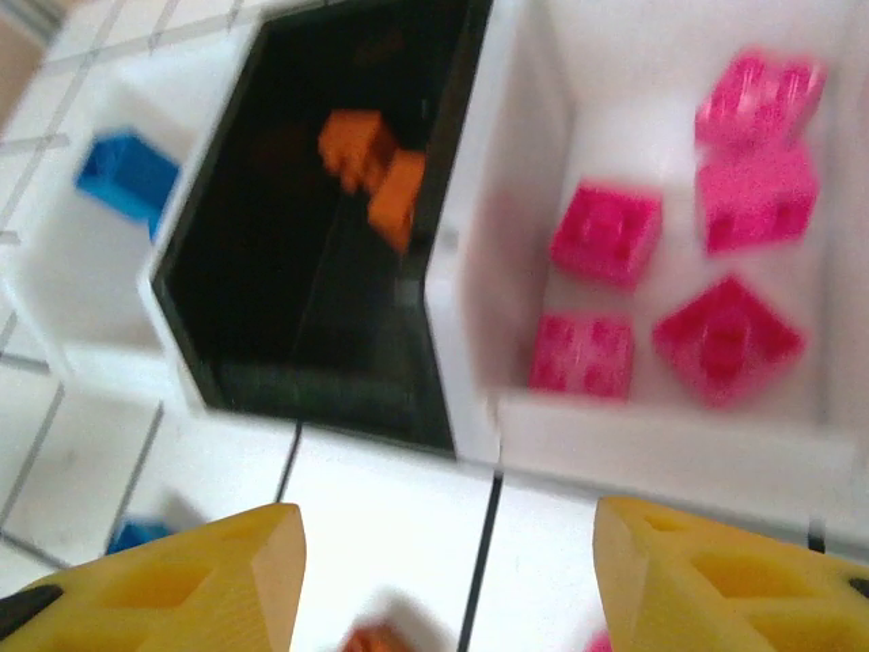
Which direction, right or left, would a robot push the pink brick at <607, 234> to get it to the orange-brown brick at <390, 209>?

left

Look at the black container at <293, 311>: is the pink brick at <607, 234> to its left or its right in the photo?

right

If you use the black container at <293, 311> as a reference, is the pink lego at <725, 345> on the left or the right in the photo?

right

